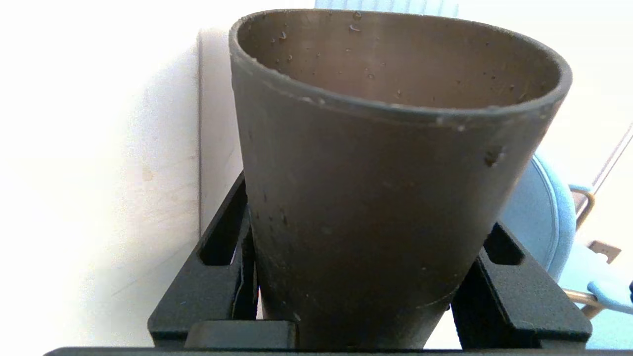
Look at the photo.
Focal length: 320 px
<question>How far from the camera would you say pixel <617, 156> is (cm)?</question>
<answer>103.9 centimeters</answer>
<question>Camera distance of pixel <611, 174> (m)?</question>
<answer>1.064 meters</answer>
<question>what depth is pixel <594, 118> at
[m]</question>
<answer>1.004 meters</answer>
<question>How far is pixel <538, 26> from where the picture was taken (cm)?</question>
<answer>90.4 centimeters</answer>
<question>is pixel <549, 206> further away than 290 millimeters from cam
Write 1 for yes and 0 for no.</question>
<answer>1</answer>
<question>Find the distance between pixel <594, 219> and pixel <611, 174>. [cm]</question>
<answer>17.5 centimeters</answer>
